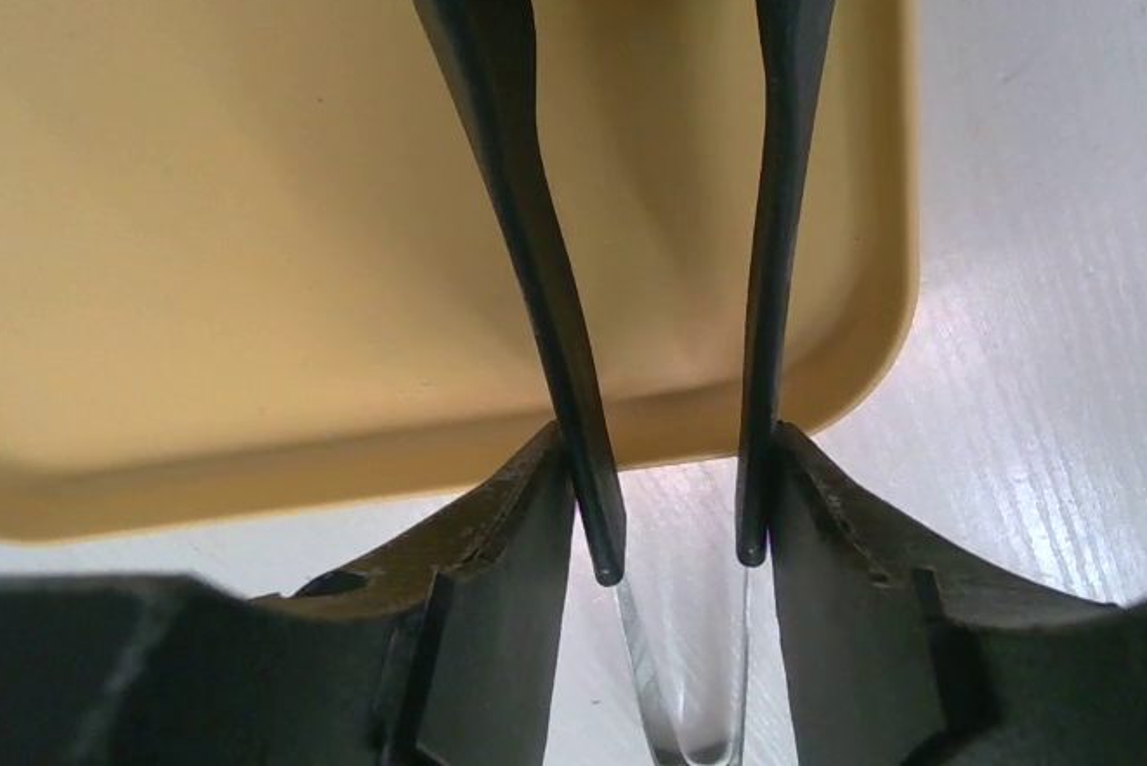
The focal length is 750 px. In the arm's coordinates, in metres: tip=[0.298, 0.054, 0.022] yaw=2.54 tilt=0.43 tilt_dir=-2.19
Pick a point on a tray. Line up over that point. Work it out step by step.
Tray: pixel (236, 344)
Where the gripper would land: (671, 397)
Error right in the picture: about -0.091 m
Error up in the picture: about 0.013 m
Picture right, in the arm's axes = (cos(yaw), sin(yaw)) = (cos(2.54), sin(2.54)) = (-0.824, 0.566)
Picture up, in the arm's axes = (-sin(yaw), cos(yaw)) = (-0.566, -0.824)
Move = error right * picture right + error up * picture up = -0.091 * (-0.824, 0.566) + 0.013 * (-0.566, -0.824) = (0.068, -0.062) m
Goal = tip + move = (0.298, 0.054) + (0.068, -0.062) = (0.366, -0.008) m
Distance to move = sqrt(0.068^2 + (-0.062)^2) = 0.092 m
Already lined up (within 0.02 m)? 0.092 >= 0.02, so no
